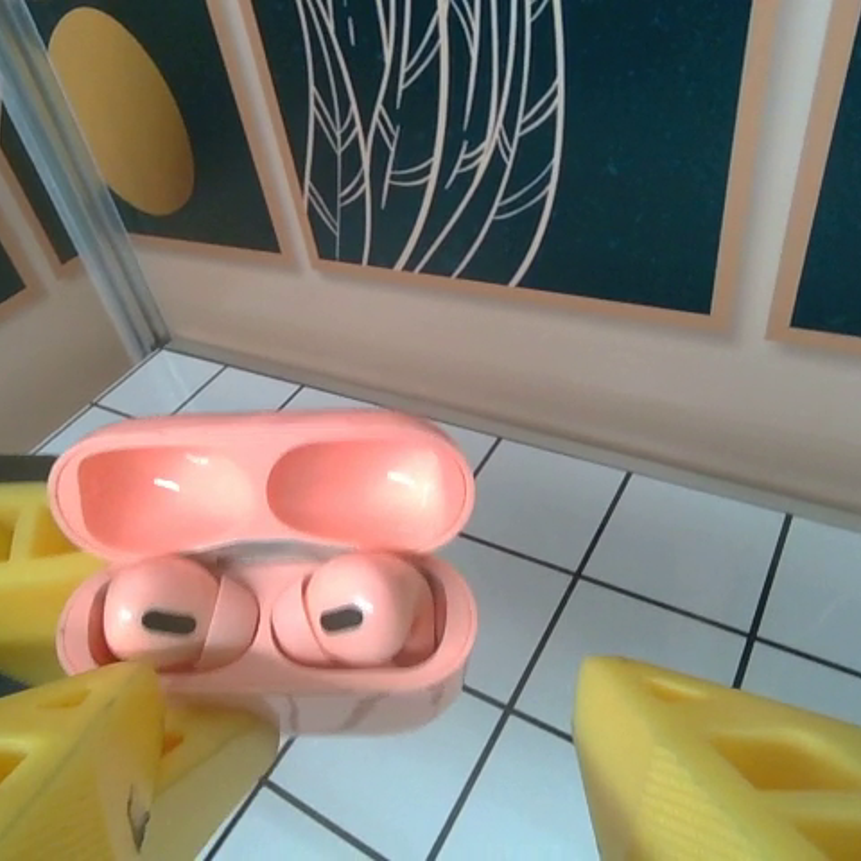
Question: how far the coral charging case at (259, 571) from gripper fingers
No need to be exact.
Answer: 2cm.

